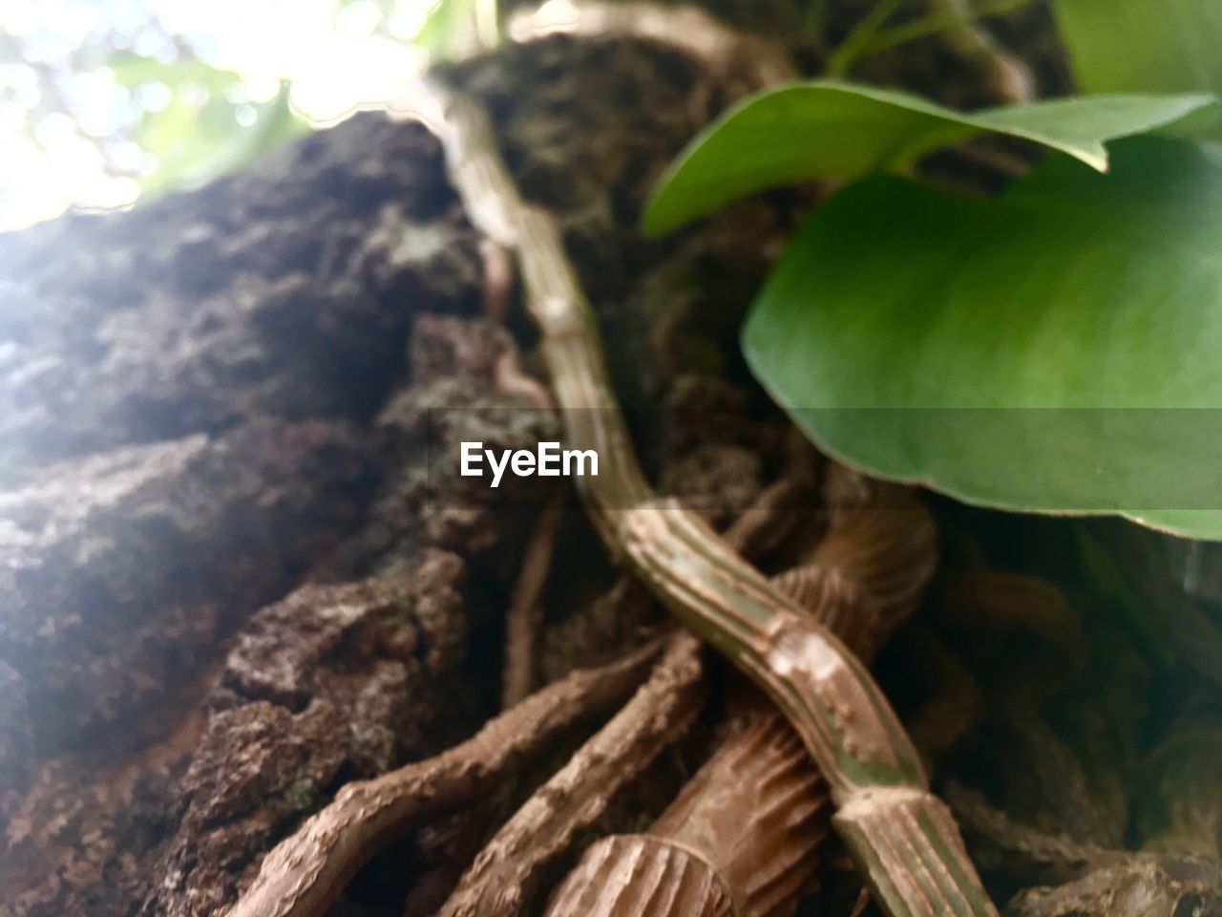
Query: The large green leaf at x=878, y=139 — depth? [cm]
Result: 18.1 cm.
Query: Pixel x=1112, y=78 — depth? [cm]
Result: 20.0 cm.
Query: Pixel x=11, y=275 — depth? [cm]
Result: 20.0 cm.
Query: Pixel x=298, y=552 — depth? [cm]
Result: 17.1 cm.
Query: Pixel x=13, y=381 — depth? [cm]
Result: 17.6 cm.
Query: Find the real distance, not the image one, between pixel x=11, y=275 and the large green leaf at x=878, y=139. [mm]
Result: approx 182 mm
